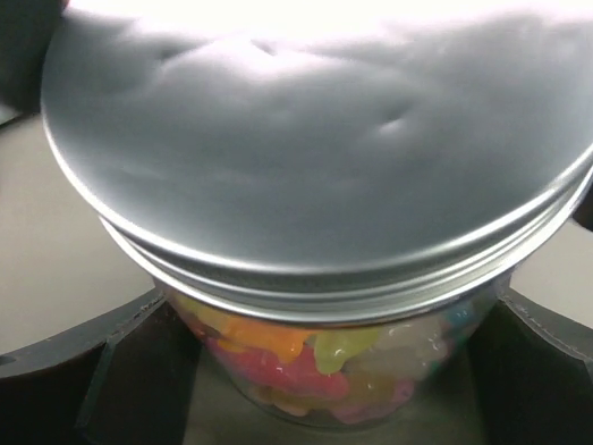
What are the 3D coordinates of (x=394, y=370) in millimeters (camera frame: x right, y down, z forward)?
(21, 32, 94)

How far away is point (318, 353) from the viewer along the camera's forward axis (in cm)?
8.3

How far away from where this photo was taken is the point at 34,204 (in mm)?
185

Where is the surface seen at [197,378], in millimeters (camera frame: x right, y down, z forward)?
(-30, 48, 139)

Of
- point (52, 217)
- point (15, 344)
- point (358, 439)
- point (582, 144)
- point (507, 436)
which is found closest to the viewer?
point (582, 144)

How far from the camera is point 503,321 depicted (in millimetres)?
102

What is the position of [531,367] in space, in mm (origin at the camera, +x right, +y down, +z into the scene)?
(48, 30, 88)

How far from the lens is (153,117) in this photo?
58 millimetres

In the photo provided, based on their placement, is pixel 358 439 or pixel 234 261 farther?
pixel 358 439

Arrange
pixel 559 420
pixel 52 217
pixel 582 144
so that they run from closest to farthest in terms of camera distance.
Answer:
pixel 582 144 < pixel 559 420 < pixel 52 217

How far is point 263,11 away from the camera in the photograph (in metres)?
0.063

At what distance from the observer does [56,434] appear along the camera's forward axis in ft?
0.232

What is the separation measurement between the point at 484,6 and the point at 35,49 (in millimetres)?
64

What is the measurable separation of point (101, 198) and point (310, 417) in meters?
0.088

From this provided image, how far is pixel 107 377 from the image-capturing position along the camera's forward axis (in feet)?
0.279

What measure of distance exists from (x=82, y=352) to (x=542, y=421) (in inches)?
3.47

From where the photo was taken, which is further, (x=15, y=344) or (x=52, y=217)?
(x=52, y=217)

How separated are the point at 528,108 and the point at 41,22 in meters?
0.067

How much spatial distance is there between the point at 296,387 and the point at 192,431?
5.0 cm

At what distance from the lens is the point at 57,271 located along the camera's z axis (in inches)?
6.54

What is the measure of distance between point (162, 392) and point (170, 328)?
0.050 ft

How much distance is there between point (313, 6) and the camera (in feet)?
0.204
